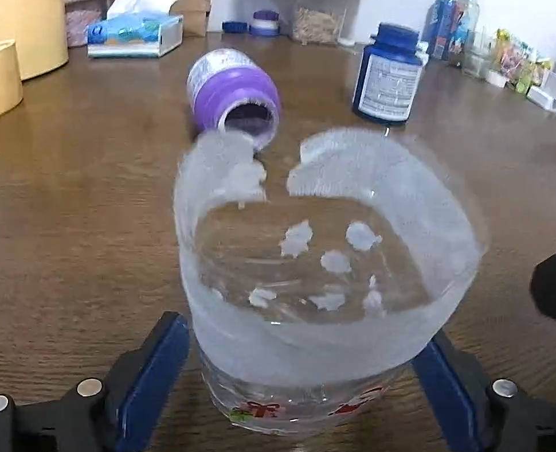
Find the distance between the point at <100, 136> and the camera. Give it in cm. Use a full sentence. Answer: From the viewpoint of this photo, the point at <100, 136> is 26.6 centimeters away.
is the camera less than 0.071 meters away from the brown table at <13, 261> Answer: no
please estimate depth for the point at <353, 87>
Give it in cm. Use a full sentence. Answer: The point at <353, 87> is at a depth of 42.7 centimeters.
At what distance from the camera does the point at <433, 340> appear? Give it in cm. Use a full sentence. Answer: From the lens, the point at <433, 340> is about 9.3 centimeters away.
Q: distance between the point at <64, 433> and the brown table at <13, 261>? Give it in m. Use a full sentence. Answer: Taking depth into account, the point at <64, 433> and the brown table at <13, 261> are 0.145 meters apart.
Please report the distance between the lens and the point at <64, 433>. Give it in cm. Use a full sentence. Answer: The distance from the camera to the point at <64, 433> is 5.6 centimeters.
